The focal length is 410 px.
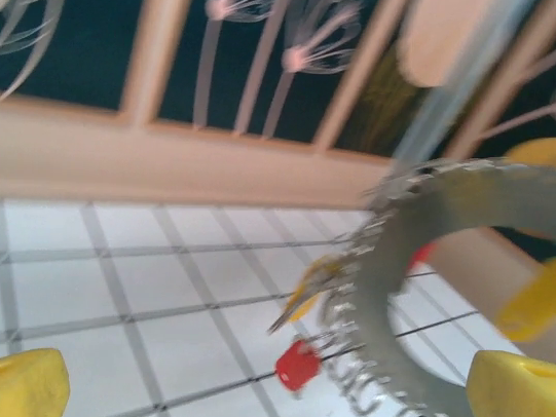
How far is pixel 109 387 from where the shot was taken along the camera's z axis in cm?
33.4

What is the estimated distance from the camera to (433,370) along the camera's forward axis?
0.53m

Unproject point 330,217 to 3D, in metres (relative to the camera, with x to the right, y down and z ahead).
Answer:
(0.102, 0.018, 0.802)

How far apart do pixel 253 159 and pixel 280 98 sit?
0.11 metres

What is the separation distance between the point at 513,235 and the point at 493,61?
0.34 metres

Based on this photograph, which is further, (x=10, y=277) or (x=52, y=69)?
(x=52, y=69)

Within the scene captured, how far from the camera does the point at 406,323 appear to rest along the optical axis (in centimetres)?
60.2

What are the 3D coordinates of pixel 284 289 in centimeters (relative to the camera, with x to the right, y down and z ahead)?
(0.8, 10.9, 54.7)

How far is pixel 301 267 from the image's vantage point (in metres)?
0.61

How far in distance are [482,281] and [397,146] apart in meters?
0.33

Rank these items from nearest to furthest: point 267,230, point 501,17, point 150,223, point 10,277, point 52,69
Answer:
point 10,277 → point 52,69 → point 150,223 → point 267,230 → point 501,17

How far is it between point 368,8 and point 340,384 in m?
0.55

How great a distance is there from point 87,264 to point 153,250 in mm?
85

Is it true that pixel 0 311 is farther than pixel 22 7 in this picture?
No

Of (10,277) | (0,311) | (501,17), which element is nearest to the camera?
(0,311)

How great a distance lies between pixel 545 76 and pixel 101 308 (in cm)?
80.6

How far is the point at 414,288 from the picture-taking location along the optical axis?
2.297 ft

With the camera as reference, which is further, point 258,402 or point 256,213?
point 256,213

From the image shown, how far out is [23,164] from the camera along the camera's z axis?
19.43 inches

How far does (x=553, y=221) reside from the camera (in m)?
0.17

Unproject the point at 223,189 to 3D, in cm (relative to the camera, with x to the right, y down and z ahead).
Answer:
(-9.4, -3.2, 69.6)

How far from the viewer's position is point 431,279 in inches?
29.62

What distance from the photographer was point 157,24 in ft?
1.60
